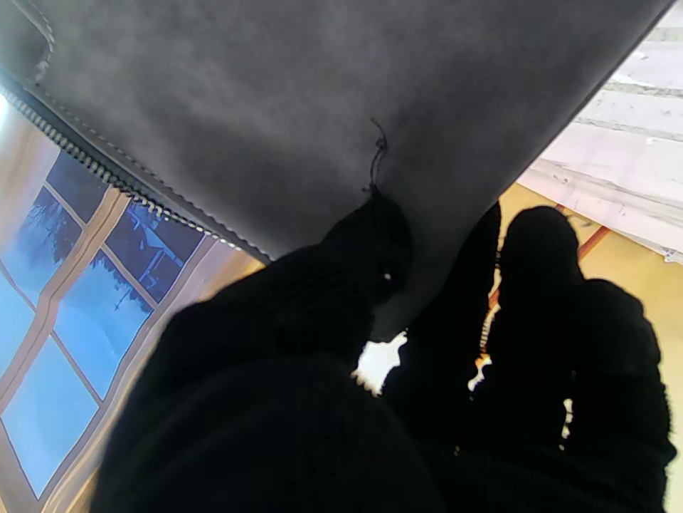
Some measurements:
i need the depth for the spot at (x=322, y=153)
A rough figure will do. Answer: Approximately 13 centimetres.
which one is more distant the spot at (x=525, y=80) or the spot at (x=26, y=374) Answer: The spot at (x=26, y=374).
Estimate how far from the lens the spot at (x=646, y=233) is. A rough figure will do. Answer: Approximately 41 centimetres.
